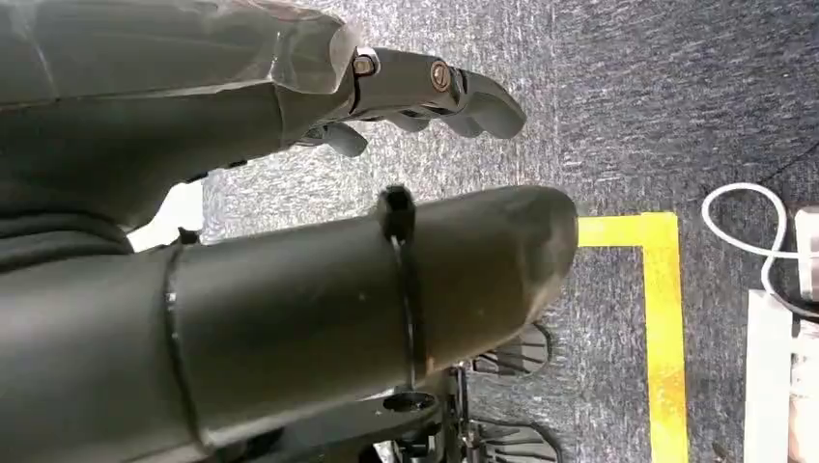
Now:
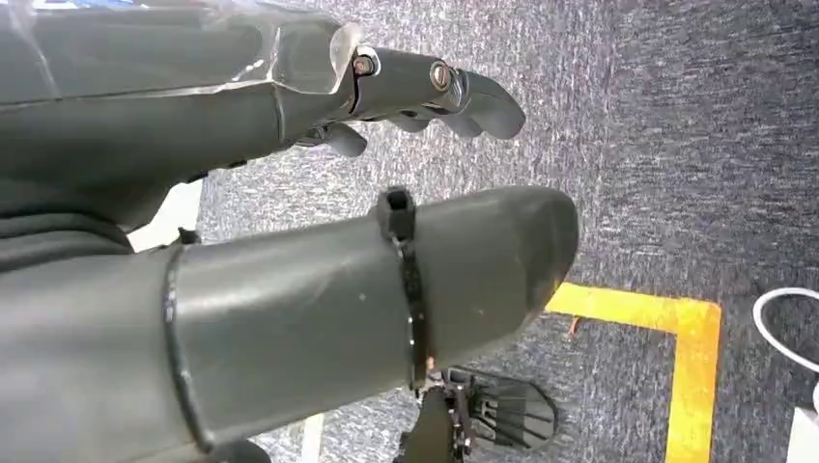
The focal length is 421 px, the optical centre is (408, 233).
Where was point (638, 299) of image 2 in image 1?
[605, 221]
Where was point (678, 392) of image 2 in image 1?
[650, 297]
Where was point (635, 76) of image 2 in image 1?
[574, 17]
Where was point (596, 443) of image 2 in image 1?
[587, 357]
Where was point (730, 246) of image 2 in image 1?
[678, 158]
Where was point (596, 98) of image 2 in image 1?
[543, 45]
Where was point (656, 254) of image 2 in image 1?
[615, 178]
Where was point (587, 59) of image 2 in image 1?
[530, 9]
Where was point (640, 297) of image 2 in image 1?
[607, 219]
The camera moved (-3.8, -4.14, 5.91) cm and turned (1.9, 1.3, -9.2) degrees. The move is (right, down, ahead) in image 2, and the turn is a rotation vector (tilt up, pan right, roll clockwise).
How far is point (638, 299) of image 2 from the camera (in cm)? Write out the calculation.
Match in image 1: (605, 221)
Lens distortion: small
Without the rotation = (605, 221) rotated by (-1.9, -1.3, 9.2) degrees = (592, 266)
Shift in x = 592 - 638 = -46 px
Pixels from centre = 592 - 408 = 184 px
Depth = (focal length * move right - pixels from centre * move ahead) / shift = (421 * (-3.8) - 184 * 5.91) / (-46) = (-1599.8 - 1087.44) / (-46) = -2687.24 / (-46) = 58.4 cm
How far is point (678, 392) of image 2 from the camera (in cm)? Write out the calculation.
Match in image 1: (650, 297)
Lens distortion: small
Without the rotation = (650, 297) rotated by (-1.9, -1.3, 9.2) degrees = (625, 347)
Shift in x = 625 - 678 = -53 px
Pixels from centre = 625 - 408 = 217 px
Depth = (focal length * move right - pixels from centre * move ahead) / shift = (421 * (-3.8) - 217 * 5.91) / (-53) = (-1599.8 - 1282.47) / (-53) = -2882.27 / (-53) = 54.4 cm
